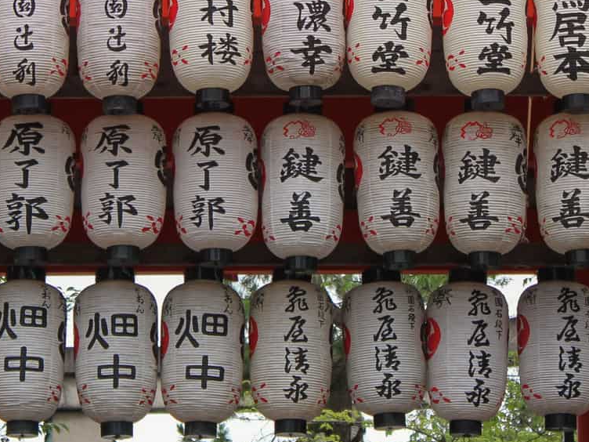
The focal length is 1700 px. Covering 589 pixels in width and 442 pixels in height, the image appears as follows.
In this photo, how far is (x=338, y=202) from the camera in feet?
25.0

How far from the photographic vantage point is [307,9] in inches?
291

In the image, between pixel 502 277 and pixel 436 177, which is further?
pixel 502 277

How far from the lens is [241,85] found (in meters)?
7.62

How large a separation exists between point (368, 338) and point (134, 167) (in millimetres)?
1363

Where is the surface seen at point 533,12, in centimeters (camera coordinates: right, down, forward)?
(117, -102, 836)

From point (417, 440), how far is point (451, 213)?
17.6 ft

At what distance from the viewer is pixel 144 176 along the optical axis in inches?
299

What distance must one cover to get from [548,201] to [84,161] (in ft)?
6.88

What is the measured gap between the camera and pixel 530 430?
541 inches

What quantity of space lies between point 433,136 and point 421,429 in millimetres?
5163

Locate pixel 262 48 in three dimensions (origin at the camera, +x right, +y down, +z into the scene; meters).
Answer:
(-0.14, -0.76, 7.55)

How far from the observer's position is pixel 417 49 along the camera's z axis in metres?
7.38

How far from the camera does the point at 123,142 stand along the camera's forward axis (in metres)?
7.64

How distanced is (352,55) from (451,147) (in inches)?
27.4

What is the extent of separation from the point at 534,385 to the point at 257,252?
145cm

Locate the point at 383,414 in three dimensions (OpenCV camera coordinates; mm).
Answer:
(414, 899, 7888)

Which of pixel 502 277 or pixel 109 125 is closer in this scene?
pixel 109 125

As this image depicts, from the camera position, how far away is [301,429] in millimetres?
7885

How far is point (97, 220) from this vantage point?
7521 millimetres

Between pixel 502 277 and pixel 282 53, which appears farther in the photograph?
pixel 502 277
